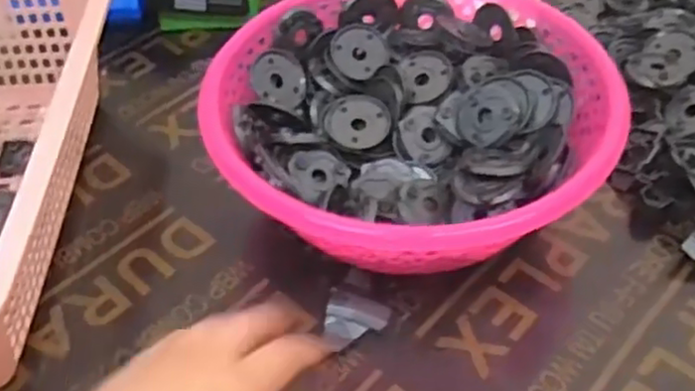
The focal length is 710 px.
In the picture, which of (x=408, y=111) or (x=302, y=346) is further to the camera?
(x=408, y=111)

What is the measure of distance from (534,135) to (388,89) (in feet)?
0.331

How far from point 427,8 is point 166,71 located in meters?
0.243

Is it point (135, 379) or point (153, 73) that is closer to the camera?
point (135, 379)

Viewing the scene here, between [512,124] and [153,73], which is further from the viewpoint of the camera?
[153,73]

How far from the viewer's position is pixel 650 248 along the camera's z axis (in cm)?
47.0

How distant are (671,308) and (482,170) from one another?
146 millimetres

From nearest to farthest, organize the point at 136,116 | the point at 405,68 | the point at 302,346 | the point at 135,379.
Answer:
the point at 135,379
the point at 302,346
the point at 405,68
the point at 136,116

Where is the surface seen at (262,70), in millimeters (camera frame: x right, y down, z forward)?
(-58, -85, 484)

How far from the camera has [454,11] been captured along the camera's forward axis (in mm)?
527

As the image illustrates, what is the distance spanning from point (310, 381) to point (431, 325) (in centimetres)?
8.2

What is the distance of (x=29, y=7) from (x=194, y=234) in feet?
0.784

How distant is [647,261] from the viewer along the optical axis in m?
0.462

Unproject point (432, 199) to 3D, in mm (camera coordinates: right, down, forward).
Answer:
(55, 3, 457)

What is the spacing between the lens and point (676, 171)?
48.5 cm

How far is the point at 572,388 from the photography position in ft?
1.320

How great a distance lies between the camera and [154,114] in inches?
22.80

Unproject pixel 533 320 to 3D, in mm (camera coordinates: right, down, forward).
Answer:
(114, 77, 434)

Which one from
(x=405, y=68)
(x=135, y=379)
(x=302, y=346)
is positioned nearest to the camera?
(x=135, y=379)

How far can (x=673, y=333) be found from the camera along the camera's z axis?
1.395 feet

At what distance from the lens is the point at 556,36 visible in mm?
489

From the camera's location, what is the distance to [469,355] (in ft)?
1.367

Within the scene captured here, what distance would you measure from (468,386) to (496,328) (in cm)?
4.4
